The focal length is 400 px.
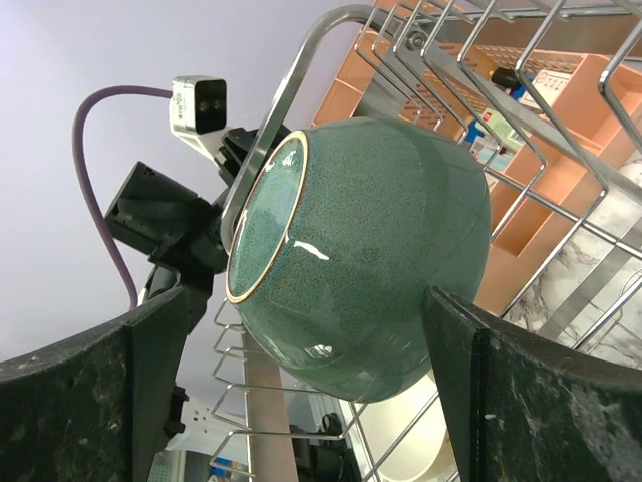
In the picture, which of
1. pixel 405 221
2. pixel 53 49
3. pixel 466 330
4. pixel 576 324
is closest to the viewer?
pixel 466 330

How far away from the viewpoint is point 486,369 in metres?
0.093

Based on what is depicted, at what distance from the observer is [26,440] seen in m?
0.065

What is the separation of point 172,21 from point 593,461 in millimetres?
706

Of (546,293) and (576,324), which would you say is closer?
(576,324)

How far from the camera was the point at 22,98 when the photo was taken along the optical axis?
60.7 centimetres

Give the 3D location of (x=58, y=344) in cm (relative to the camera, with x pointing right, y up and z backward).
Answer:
(-6.2, -2.4, -9.1)

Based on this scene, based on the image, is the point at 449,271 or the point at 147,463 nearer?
the point at 147,463

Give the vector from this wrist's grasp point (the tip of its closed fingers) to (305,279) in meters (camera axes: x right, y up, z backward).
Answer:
(0.000, 0.004, -0.006)

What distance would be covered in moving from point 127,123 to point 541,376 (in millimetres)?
717

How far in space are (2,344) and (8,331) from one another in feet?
0.121

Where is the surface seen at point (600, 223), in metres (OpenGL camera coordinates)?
(0.332, 0.023, -0.467)

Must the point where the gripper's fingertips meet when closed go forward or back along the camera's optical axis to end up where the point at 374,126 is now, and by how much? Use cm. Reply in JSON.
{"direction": "forward", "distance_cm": 2.5}

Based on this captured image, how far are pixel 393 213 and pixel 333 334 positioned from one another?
54mm

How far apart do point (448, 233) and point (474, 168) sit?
1.34 inches

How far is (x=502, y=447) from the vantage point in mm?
85

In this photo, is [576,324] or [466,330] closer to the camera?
[466,330]

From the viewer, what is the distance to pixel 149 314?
0.112 meters

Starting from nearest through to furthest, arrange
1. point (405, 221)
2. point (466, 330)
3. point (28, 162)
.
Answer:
point (466, 330) → point (405, 221) → point (28, 162)

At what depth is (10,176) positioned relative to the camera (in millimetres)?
653

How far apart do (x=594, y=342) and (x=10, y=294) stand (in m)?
0.952

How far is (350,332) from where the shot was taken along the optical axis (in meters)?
0.158

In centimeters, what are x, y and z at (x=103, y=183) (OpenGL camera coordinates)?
(-38.2, 10.4, -68.3)

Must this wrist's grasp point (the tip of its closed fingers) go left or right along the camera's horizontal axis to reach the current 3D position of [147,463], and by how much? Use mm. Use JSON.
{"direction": "left", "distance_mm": 43}

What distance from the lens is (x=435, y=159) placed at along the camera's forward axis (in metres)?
0.163

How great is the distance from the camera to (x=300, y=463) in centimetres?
67.5

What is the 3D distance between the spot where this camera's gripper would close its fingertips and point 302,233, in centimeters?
2.3
